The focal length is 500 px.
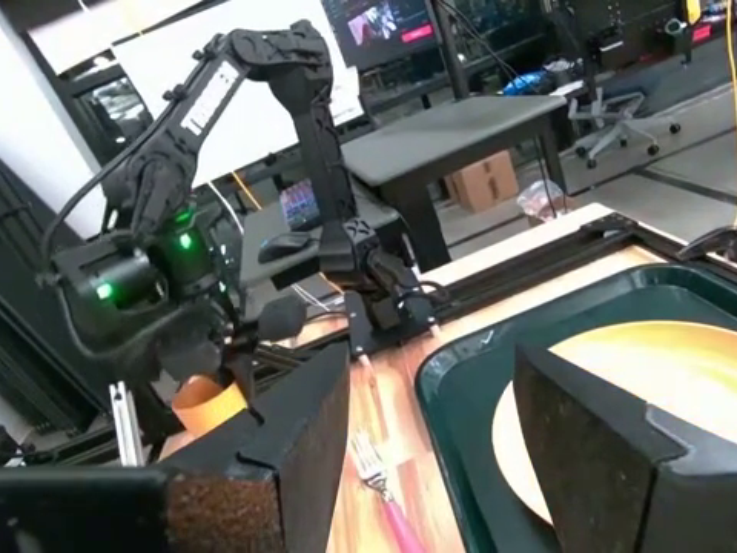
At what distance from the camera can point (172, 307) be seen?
0.443 meters

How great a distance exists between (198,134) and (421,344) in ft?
1.239

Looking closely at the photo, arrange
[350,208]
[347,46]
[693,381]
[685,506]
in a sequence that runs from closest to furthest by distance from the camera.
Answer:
[685,506], [693,381], [350,208], [347,46]

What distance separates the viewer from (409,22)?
102.2 cm

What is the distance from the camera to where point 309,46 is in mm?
577

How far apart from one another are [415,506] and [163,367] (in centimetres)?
25.8

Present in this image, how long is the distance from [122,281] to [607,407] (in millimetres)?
404

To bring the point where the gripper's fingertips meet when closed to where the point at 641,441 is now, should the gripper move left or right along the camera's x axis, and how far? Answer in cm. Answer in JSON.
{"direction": "right", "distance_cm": 2.0}

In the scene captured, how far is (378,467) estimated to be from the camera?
19.91 inches

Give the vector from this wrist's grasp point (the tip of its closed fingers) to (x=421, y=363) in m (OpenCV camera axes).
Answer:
(0.049, 0.086, 0.493)

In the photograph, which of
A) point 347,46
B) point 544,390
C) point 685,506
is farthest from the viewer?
point 347,46

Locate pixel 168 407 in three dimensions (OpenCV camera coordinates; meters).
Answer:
(-0.281, 0.185, 0.710)

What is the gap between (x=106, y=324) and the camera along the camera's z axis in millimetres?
412

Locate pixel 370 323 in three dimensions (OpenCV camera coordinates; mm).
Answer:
(4, 68, 726)

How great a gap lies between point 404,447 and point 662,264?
37.8 cm

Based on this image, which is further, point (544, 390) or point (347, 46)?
point (347, 46)

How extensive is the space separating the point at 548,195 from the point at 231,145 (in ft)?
5.969

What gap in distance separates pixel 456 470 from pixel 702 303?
12.97 inches

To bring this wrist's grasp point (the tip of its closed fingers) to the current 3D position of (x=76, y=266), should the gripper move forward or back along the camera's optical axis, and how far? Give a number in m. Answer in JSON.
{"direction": "forward", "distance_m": 0.286}

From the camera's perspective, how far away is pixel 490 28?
11.102ft

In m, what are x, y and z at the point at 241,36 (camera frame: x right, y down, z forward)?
(-0.133, -0.254, 0.530)

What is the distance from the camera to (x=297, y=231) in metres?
1.100

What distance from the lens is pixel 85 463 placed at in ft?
2.401

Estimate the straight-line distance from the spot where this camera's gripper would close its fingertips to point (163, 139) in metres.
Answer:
0.410

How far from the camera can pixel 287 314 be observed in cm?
49.4

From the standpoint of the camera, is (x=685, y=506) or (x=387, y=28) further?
(x=387, y=28)

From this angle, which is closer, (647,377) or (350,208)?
(647,377)
